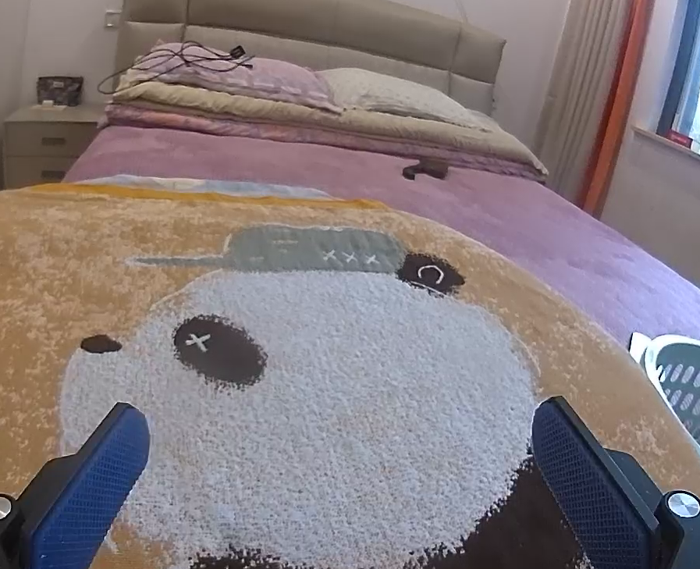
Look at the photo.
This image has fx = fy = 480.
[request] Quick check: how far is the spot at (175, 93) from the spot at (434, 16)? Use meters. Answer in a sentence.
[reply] Going straight from the spot at (175, 93) to the spot at (434, 16) covers 1.44 m.
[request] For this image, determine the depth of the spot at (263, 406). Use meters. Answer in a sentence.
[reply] The z-distance from the camera to the spot at (263, 406) is 0.21 m.
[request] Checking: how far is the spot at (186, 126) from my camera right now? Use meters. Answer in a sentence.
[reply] In camera coordinates, the spot at (186, 126) has a depth of 1.39 m.
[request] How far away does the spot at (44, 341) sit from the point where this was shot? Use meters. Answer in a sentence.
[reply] From the lens, the spot at (44, 341) is about 0.21 m away.
